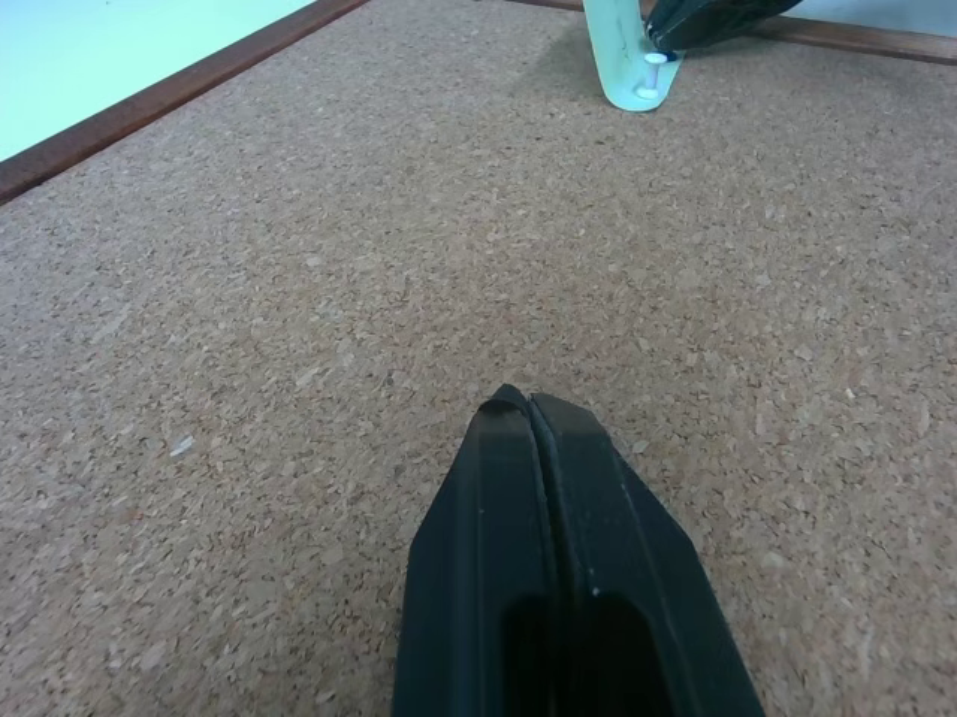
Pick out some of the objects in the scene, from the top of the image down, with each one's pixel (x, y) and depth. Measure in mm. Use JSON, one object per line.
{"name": "light green plastic strip", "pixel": [619, 44], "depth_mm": 189}
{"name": "white push pin", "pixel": [649, 90], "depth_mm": 188}

